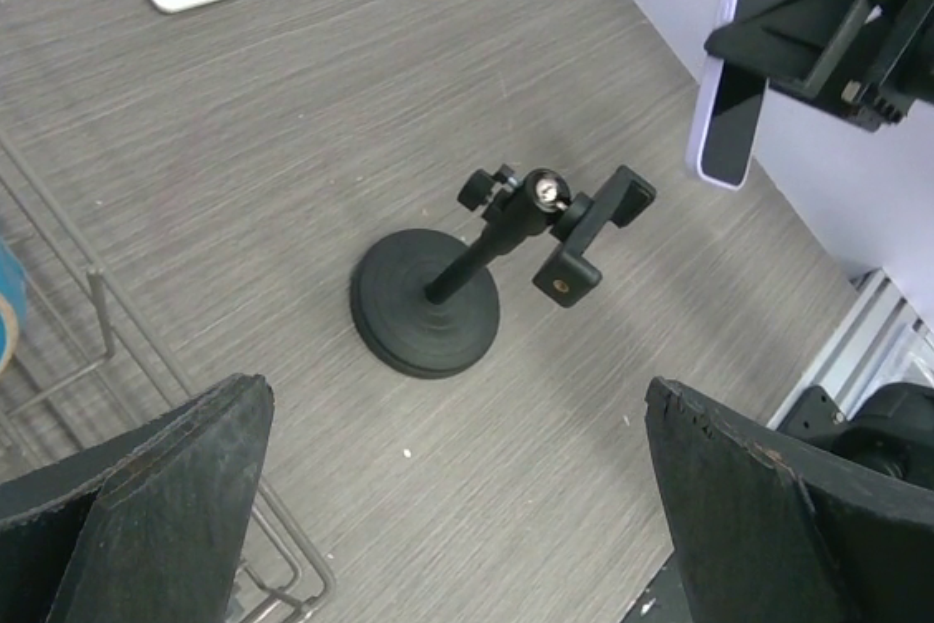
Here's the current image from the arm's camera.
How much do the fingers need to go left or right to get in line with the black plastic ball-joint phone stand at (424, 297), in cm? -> To line the gripper up with the black plastic ball-joint phone stand at (424, 297), it needs to move 2.8 cm left.
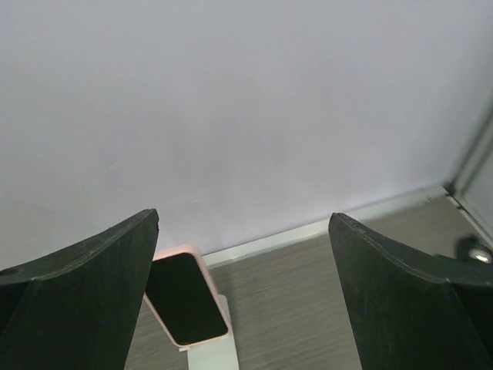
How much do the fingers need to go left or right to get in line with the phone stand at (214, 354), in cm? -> To line the gripper up with the phone stand at (214, 354), it needs to move 4.2 cm left.
